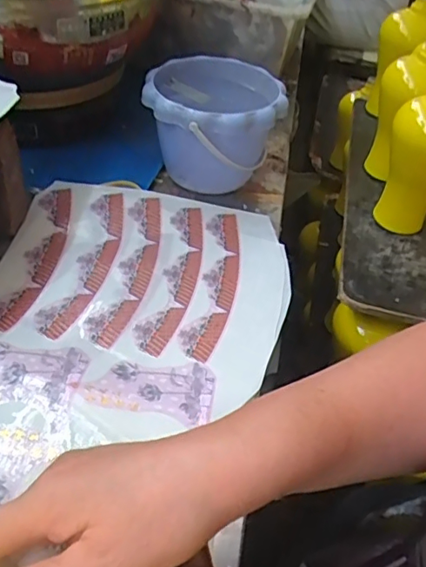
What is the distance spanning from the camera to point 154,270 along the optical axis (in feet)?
1.750

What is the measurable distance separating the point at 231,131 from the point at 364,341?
332 mm

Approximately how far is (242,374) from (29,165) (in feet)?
1.216

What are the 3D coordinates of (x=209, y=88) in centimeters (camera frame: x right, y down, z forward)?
(-0.4, -23.5, 64.8)

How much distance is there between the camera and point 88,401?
39.1 cm

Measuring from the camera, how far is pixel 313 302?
104.9 cm

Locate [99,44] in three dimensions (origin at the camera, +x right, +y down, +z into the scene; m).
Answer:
(-0.116, -0.245, 0.555)

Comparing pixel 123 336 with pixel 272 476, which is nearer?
pixel 272 476

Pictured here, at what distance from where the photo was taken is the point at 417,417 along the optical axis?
0.959 ft

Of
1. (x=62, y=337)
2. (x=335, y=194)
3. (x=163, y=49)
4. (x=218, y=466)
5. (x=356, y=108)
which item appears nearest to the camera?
(x=218, y=466)

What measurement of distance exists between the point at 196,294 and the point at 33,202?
0.215 meters

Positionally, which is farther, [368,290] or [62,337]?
[368,290]

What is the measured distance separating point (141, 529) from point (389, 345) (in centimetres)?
17.9

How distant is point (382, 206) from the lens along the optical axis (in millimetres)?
763

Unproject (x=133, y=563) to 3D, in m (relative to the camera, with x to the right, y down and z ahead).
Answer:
(-0.033, 0.115, 0.217)

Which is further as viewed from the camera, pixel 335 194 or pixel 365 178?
pixel 335 194

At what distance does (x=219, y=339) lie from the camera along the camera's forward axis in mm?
477

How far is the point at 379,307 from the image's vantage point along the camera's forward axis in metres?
0.625

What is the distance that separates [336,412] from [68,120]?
0.535 meters

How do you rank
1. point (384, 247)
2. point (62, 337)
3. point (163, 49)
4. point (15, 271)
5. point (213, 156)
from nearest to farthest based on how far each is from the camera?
1. point (62, 337)
2. point (15, 271)
3. point (213, 156)
4. point (384, 247)
5. point (163, 49)

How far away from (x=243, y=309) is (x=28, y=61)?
323 mm

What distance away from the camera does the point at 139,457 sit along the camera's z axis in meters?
0.247

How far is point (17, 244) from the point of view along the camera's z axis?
0.537 meters
